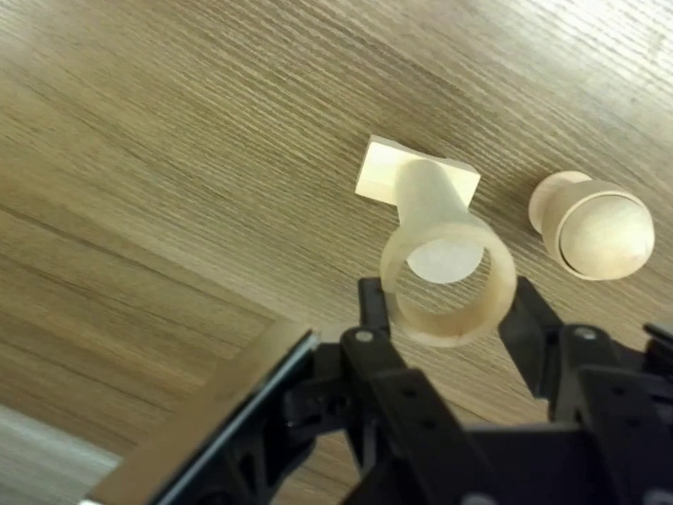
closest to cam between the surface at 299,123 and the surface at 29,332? For the surface at 299,123 versus the surface at 29,332, closer to the camera is the surface at 299,123.
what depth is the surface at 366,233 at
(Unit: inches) The estimated depth of the surface at 366,233 from the camera is 12.5 inches.
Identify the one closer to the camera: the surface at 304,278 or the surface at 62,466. Of the surface at 62,466 and the surface at 304,278, the one nearer the lens is the surface at 304,278.
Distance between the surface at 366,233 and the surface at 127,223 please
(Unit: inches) A straight line from the surface at 366,233 to the surface at 127,223 would be 5.9 inches long.
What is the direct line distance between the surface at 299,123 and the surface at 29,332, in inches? Straight-line distance, the surface at 299,123 to the surface at 29,332: 9.5 inches.
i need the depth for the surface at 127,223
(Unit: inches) The camera is separated from the surface at 127,223 by 13.0 inches.
